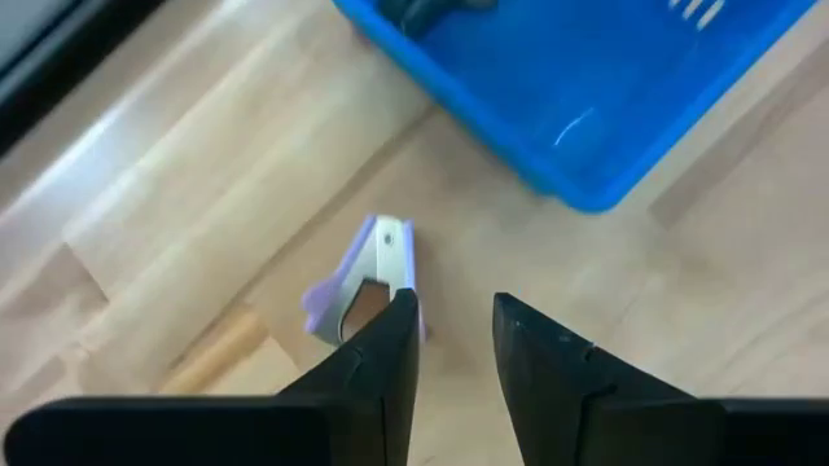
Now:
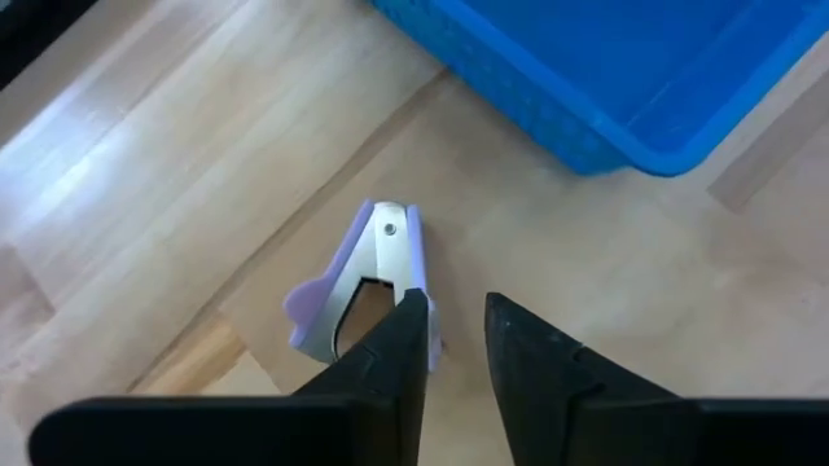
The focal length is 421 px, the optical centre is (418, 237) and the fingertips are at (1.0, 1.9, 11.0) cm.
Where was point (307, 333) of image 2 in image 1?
[319, 322]
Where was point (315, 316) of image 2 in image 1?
[325, 308]
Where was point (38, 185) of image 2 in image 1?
[90, 192]
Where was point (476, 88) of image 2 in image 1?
[459, 119]
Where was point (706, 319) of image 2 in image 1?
[645, 310]
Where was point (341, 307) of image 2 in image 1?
[347, 301]
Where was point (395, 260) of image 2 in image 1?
[392, 265]
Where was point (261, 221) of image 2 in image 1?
[279, 229]
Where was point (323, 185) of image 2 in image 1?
[331, 199]
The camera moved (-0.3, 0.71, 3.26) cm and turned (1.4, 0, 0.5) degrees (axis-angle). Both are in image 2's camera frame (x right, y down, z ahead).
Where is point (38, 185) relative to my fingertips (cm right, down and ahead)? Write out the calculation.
In image 1: (90, 192)
Lens distortion: small
With the camera's turn undone = (90, 192) rotated by (-1.4, 0, -0.5) degrees = (90, 205)
Shift in x = 90 - 38 = 52 px
Pixels from centre = 90 - 418 = -328 px
Depth = (focal length × move right - pixels from centre × move ahead) / shift = (421 × (-0.3) - (-328) × 3.26) / 52 = (-126.3 - (-1069.28)) / 52 = 942.98 / 52 = 18.1 cm
Right of the camera ≈ -16.6 cm
Down from the camera ≈ -2.3 cm
Offset = (right, down, depth) - fingertips = (-16.6, -2.3, 18.1) - (1.0, 1.9, 11.0) = (-17.6, -4.2, 7.1) cm
Between the fingers? no
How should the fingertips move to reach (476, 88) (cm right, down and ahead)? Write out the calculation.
In image 1: (459, 119)
Lens distortion: small
With the camera's turn undone = (459, 119) rotated by (-1.4, 0, -0.5) degrees = (458, 130)
Shift in y = 130 - 88 = 42 px
Pixels from centre = 130 - 237 = -107 px
Depth = (focal length × move down - pixels from centre × move ahead) / shift = (421 × 0.71 - (-107) × 3.26) / 42 = (298.91 - (-348.82)) / 42 = 647.73 / 42 = 15.4 cm
Right of the camera = (x - centre x) × depth / focal length = (476 - 418) × 15.4 / 421 = 2.1 cm
Down from the camera = (y - centre y) × depth / focal length = (88 - 237) × 15.4 / 421 = -5.5 cm
Offset = (right, down, depth) - fingertips = (2.1, -5.5, 15.4) - (1.0, 1.9, 11.0) = (1.1, -7.4, 4.4) cm
Between the fingers? no
